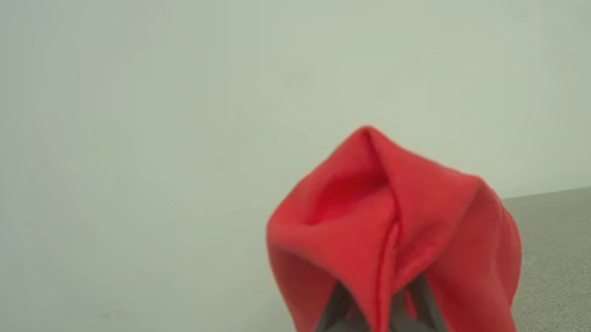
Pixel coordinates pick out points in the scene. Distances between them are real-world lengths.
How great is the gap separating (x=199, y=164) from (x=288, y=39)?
20.0 centimetres

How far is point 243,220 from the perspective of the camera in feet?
2.260

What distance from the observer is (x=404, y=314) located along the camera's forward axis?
0.267 ft

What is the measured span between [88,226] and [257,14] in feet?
1.214

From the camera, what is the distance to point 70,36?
0.635m

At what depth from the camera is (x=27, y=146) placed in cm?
68.0

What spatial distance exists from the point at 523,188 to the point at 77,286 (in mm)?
666

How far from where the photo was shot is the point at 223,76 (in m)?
0.632

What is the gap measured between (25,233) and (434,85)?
1.937 feet

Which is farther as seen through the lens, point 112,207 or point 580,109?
point 112,207

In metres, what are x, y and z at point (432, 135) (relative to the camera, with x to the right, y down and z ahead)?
(0.184, -0.044, 0.626)

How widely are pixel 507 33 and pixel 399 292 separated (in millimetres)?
584

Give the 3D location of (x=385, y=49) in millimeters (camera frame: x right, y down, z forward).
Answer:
(114, -144, 602)

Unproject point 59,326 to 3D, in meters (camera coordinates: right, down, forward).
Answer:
(-0.354, 0.245, 0.760)

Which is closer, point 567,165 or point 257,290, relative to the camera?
point 567,165

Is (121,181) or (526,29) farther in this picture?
(121,181)

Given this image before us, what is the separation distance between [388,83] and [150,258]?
41.7cm

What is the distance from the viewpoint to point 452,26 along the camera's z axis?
585 mm

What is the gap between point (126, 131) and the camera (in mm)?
665

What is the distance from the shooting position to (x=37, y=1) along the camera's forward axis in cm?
62.4

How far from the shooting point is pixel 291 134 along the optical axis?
646 millimetres
